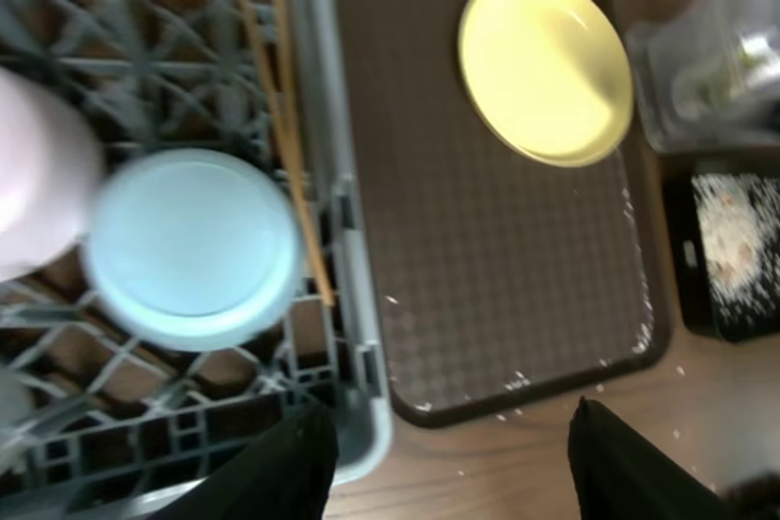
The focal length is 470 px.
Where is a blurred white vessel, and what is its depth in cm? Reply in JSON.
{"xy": [16, 179], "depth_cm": 21.4}
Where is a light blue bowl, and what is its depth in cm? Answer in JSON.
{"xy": [194, 250], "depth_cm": 23.6}
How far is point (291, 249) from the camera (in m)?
0.258
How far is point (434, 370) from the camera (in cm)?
37.4
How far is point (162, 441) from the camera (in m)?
0.292
